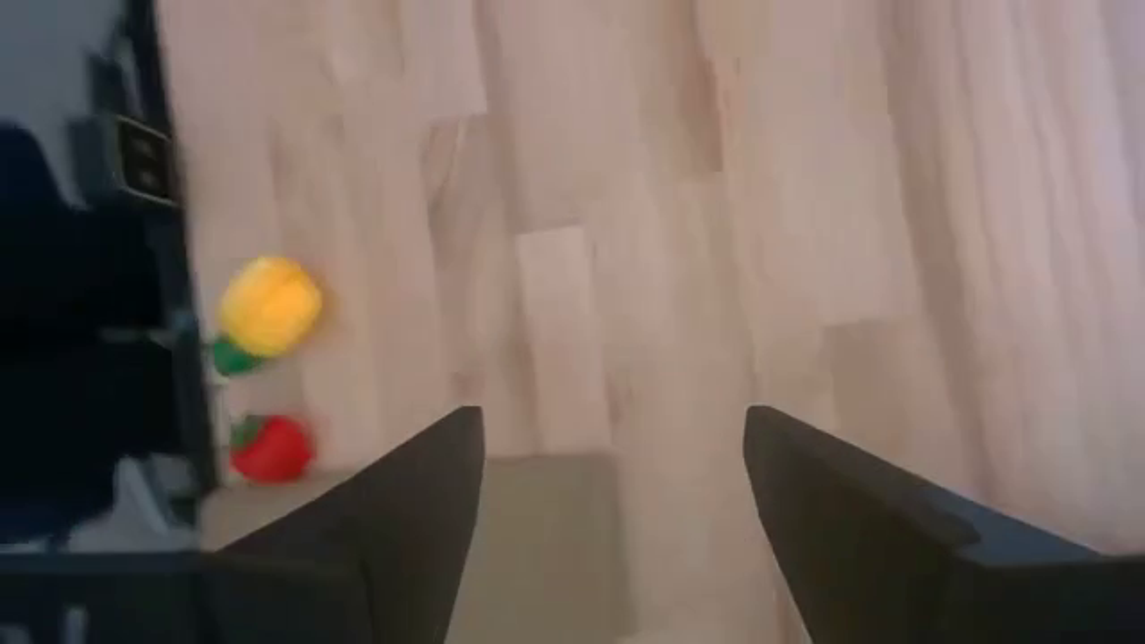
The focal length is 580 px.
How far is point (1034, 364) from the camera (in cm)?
36.1
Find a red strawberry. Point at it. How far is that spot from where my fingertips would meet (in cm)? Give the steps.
Where the fingertips would meet: at (622, 425), depth ≈ 10.9 cm
Red strawberry: at (272, 449), depth ≈ 33.0 cm
Forward = object depth - fingertip depth = 33.0 - 10.9 = 22.1 cm
Right of the fingertips ≈ -17.7 cm
Down from the fingertips ≈ 5.2 cm
Straight-line distance = sqrt(forward^2 + right^2 + down^2) = sqrt(22.1^2 + (-17.7)^2 + 5.2^2) = 28.8 cm
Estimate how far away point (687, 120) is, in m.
0.36
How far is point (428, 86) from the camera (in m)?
0.36
